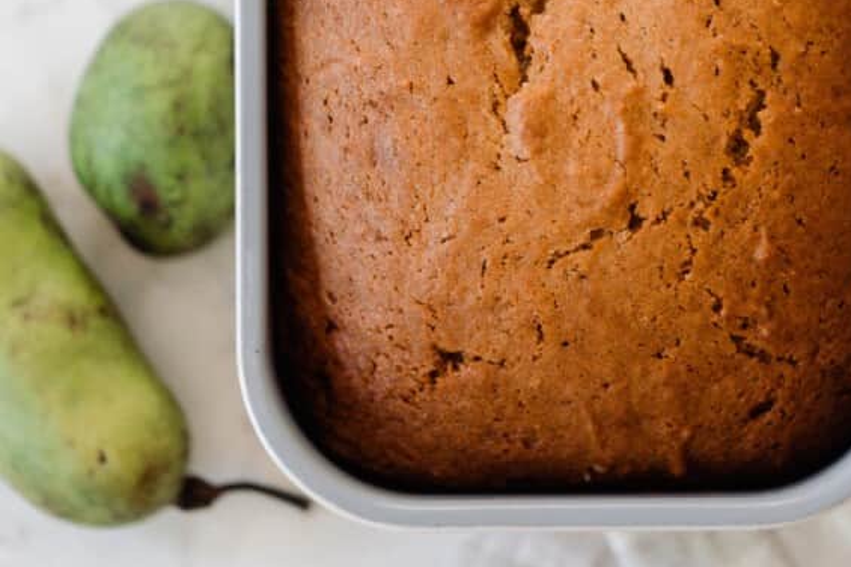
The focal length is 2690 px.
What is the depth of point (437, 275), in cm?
51.9
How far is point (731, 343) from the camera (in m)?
0.52
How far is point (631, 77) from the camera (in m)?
0.51
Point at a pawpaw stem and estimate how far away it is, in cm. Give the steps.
Pixel: (213, 492)
Endpoints: (179, 490), (306, 495)
Size in pixels = √((306 - 179)² + (495 - 490)²) = 127 px
Actual size ≈ 2.8 cm
Distance = focal length · actual size / size in pixels = 2690 · 2.8 / 127 = 59.3 cm
